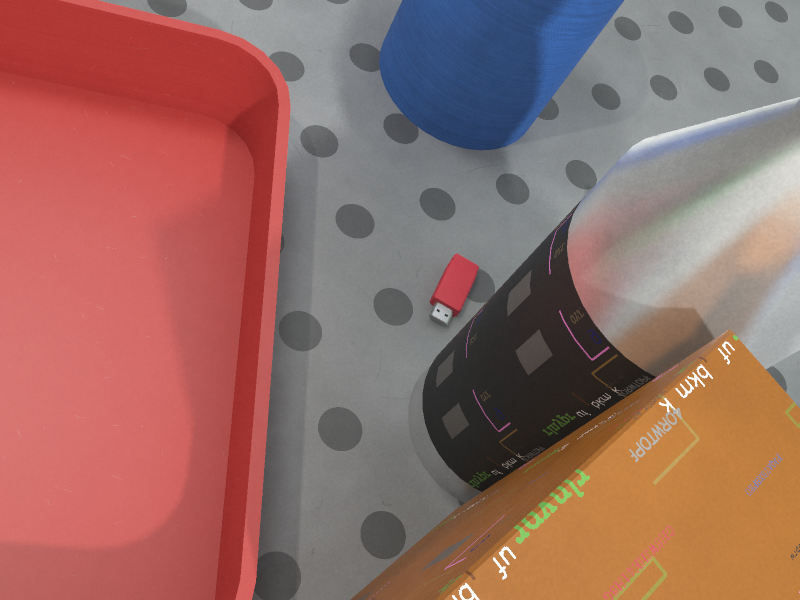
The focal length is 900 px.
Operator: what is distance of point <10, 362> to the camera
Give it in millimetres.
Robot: 287
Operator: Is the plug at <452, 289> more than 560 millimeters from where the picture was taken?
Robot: No.
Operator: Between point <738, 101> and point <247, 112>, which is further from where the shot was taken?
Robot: point <738, 101>
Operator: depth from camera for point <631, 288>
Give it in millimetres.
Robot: 208
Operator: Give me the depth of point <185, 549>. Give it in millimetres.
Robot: 279
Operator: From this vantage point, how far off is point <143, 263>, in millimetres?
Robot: 318
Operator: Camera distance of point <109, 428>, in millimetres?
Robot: 288
